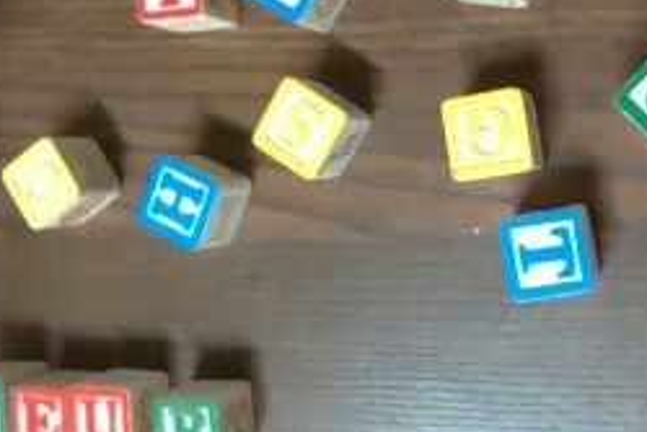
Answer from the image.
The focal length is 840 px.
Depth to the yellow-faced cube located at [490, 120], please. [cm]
~30.4 cm

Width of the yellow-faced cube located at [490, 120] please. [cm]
~3.2 cm

